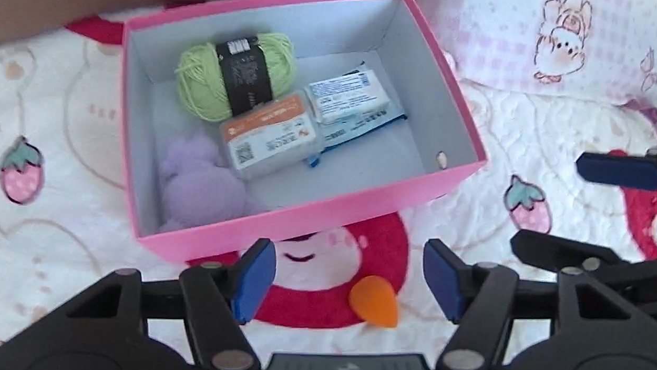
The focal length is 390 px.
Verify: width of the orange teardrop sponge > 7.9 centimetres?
no

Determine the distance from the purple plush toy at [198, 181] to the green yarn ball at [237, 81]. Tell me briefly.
Somewhere around 10 centimetres.

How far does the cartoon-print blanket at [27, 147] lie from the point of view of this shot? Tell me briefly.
Estimated at 33 centimetres.

